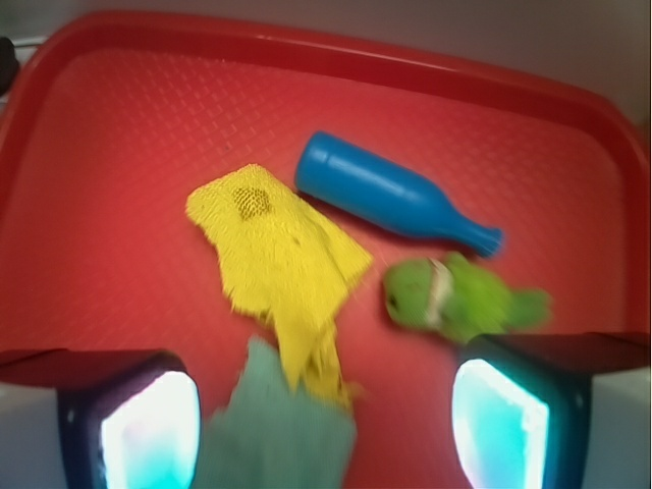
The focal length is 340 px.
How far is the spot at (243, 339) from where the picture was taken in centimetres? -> ~18.5 cm
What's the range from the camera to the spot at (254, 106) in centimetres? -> ~20.9 cm
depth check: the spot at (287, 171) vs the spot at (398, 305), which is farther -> the spot at (287, 171)
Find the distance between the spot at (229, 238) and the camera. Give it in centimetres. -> ~18.6 cm
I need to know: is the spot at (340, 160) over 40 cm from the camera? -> no
